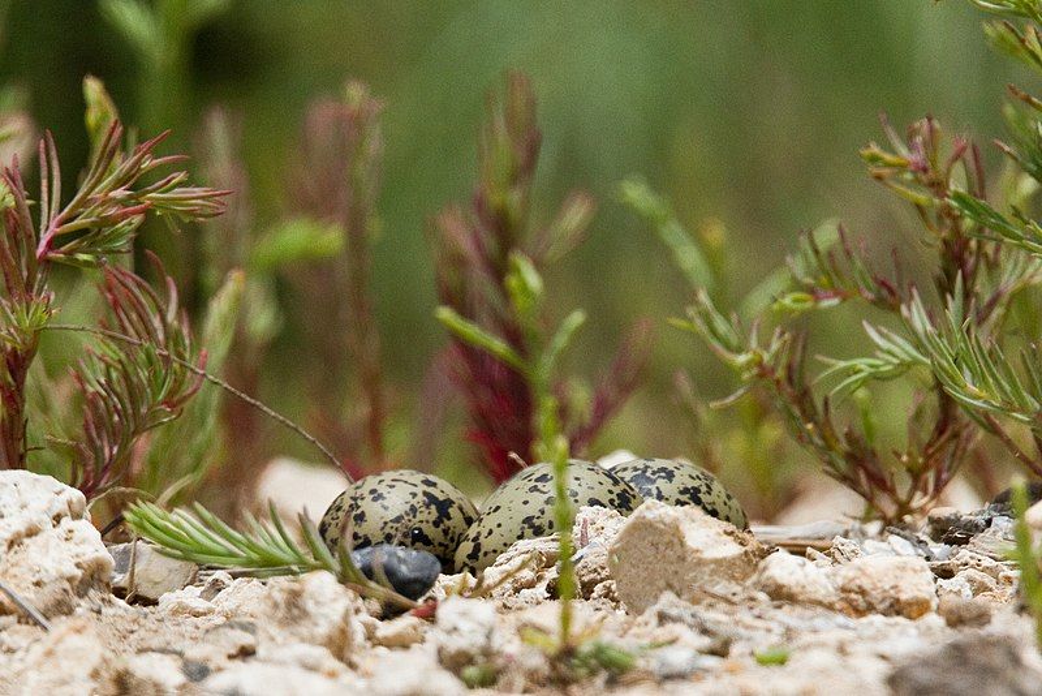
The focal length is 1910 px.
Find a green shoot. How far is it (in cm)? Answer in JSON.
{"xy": [252, 546], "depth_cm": 36.6}
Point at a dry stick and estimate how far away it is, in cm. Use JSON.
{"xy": [209, 378], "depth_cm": 39.4}
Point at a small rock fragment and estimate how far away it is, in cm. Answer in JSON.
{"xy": [677, 554], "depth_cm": 36.5}
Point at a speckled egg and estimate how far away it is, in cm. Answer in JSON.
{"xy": [537, 508], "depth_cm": 40.9}
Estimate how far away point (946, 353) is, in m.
0.400
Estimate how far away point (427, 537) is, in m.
0.415
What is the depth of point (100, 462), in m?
0.428
